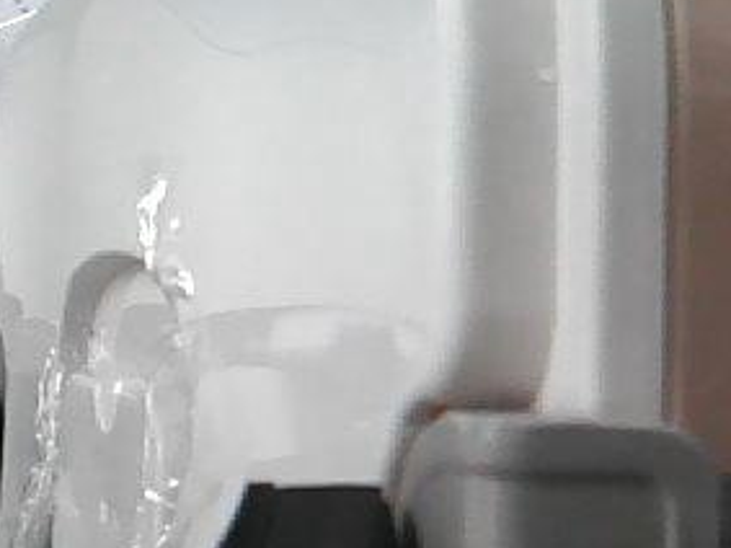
Is the spot at pixel (667, 306) nearer to the camera than the spot at pixel (135, 236), or the other way round? The spot at pixel (667, 306)
Distance from the spot at pixel (192, 321) to the spot at pixel (127, 192)? Report lengths in cm. 3.9 centimeters
The spot at pixel (192, 321) is how far from the camera? Report lengths in cm. 19.4 centimeters
How do the spot at pixel (45, 29) and the spot at pixel (127, 192) compare, which is closer to the camera? The spot at pixel (127, 192)
Looking at this photo, would you say the spot at pixel (275, 500) is nearer to the camera than the spot at pixel (195, 267)? Reply YES or NO. YES
Measure the spot at pixel (667, 306) to the spot at pixel (45, 29), straight line. Report lengths in cm. 19.7 centimeters
